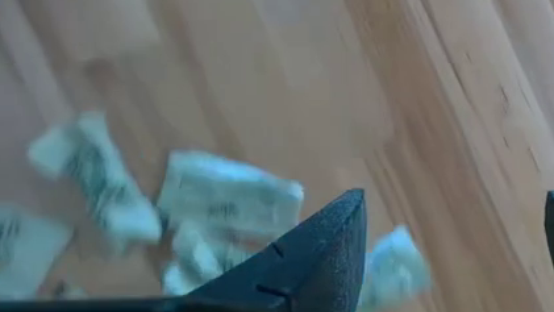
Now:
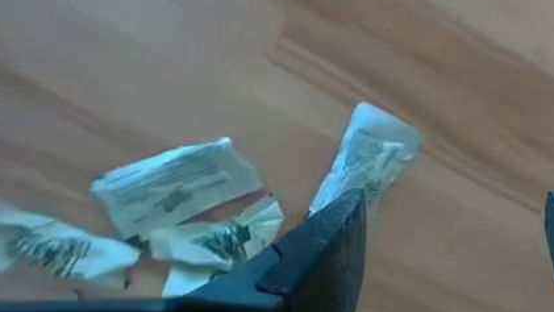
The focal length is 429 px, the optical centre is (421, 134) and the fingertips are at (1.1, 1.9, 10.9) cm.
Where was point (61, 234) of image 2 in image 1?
[119, 173]
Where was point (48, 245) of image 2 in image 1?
[104, 174]
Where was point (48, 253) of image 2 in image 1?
[101, 183]
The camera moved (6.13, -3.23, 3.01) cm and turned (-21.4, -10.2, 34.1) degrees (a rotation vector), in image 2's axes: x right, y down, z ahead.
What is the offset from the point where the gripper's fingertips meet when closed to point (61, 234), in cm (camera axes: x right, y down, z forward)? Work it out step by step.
Same point in image 1: (119, 173)
Lens distortion: small
With the camera's turn undone = (119, 173) rotated by (21.4, 10.2, -34.1) degrees = (245, 148)
Disparity in x = 245 − 61 = 184 px
Pixels from centre = 245 − 421 = -176 px
Depth = (focal length × move right − pixels from centre × move ahead) / disparity = (429 × 6.13 − (-176) × 3.01) / 184 = (2629.77 − (-529.76)) / 184 = 3159.53 / 184 = 17.2 cm
Right of the camera ≈ -14.6 cm
Down from the camera ≈ 4.1 cm
From the fingertips = (right, down, depth) − fingertips = (-14.6, 4.1, 17.2) − (1.1, 1.9, 10.9) = (-15.7, 2.2, 6.3) cm
Between the fingers? no
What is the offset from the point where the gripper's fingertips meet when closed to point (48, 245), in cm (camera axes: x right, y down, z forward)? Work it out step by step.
Same point in image 1: (104, 174)
Lens distortion: small
With the camera's turn undone = (104, 174) rotated by (21.4, 10.2, -34.1) degrees = (236, 156)
Disparity in x = 236 − 48 = 188 px
Pixels from centre = 236 − 421 = -185 px
Depth = (focal length × move right − pixels from centre × move ahead) / disparity = (429 × 6.13 − (-185) × 3.01) / 188 = (2629.77 − (-556.85)) / 188 = 3186.62 / 188 = 17.0 cm
Right of the camera ≈ -15.0 cm
Down from the camera ≈ 4.5 cm
From the fingertips = (right, down, depth) − fingertips = (-15.0, 4.5, 17.0) − (1.1, 1.9, 10.9) = (-16.1, 2.6, 6.1) cm
Between the fingers? no
